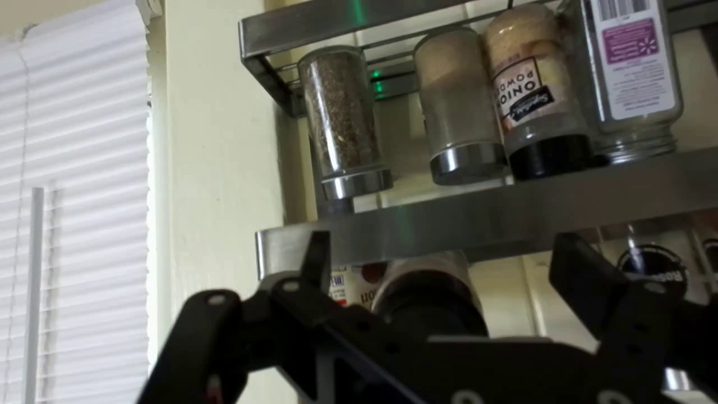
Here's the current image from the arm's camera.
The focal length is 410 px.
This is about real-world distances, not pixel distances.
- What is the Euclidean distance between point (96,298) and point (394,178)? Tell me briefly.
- roughly 12.8 inches
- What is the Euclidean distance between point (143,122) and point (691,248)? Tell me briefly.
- roughly 18.5 inches
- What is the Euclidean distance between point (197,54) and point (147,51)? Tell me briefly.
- roughly 7.4 inches
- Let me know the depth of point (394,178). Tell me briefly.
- About 11.1 inches from the camera.
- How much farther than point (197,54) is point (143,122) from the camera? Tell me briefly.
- The gap is 4.7 inches.
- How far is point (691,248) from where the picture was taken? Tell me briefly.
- That's 7.9 inches.
